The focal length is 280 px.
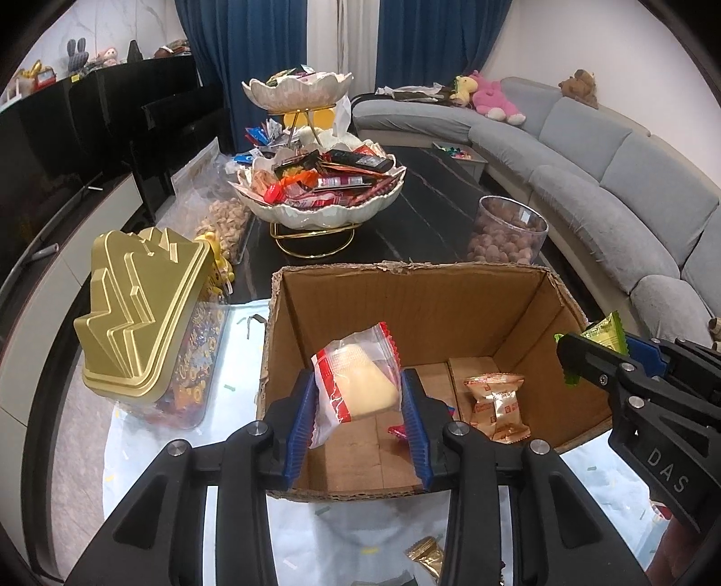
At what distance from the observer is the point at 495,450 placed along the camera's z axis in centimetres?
7.0

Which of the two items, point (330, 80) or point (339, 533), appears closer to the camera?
point (339, 533)

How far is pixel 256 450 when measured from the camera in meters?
0.07

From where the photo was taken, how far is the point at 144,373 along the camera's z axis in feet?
0.59

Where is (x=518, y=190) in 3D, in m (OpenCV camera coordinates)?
(0.810, -0.582, 1.132)

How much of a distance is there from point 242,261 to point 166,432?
297 mm

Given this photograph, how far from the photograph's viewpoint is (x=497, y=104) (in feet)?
4.96

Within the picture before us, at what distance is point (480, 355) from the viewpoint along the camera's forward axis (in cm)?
30.4

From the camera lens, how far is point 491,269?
20.3 cm

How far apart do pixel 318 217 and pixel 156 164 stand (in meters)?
1.60

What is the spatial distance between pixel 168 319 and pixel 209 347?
8.4cm

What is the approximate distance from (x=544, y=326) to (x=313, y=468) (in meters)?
0.25

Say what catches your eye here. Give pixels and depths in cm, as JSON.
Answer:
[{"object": "open cardboard box", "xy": [406, 293], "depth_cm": 21.5}, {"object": "gold-lidded candy tub", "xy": [140, 325], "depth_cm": 19.1}, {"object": "gold-orange packet", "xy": [496, 406], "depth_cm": 22.6}]

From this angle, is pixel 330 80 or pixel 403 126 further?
pixel 403 126

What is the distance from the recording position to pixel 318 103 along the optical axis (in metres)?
0.36

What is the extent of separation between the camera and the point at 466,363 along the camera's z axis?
0.30 meters

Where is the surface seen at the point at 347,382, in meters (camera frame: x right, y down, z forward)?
(-0.004, 0.031, 0.111)

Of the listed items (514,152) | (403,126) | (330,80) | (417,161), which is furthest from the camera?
(403,126)
